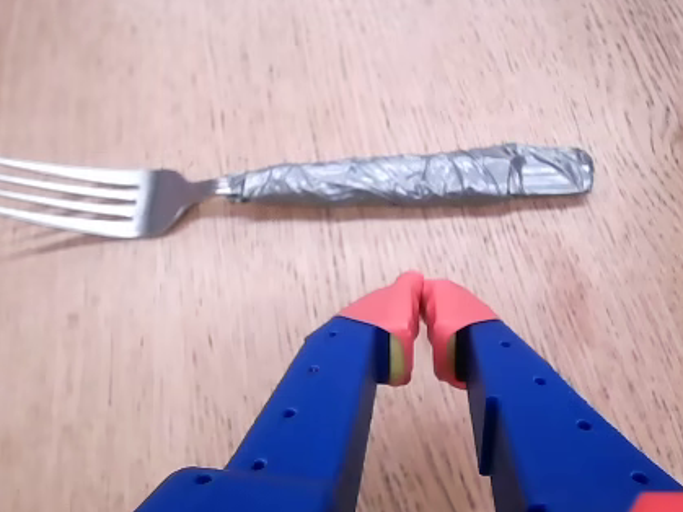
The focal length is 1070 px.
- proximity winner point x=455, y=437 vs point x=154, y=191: Point x=455, y=437.
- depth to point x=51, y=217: 31.4 cm.
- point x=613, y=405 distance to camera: 26.1 cm.
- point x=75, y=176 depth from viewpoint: 32.2 cm.
